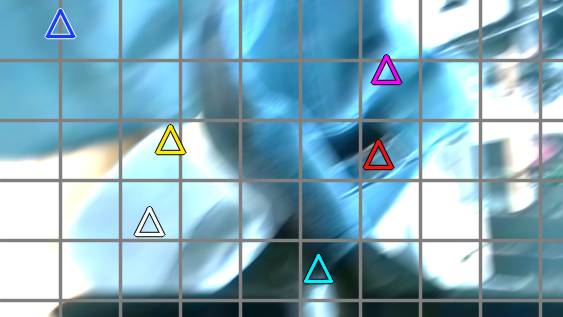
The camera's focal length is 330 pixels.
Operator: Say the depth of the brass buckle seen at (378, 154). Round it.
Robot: Depth: 14 cm.
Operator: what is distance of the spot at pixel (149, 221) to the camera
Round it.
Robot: It's roughly 24 cm from the lens.
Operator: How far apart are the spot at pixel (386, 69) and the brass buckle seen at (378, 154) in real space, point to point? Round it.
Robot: Estimated: 4 cm.
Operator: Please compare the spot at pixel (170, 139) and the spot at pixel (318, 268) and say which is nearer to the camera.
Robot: The spot at pixel (318, 268) is nearer the lens.
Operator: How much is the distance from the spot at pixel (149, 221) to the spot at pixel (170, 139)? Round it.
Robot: Just about 8 cm.
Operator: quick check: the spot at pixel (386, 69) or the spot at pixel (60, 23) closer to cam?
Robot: The spot at pixel (386, 69) sits closer.
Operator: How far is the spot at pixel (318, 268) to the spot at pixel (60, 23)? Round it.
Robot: About 20 cm.
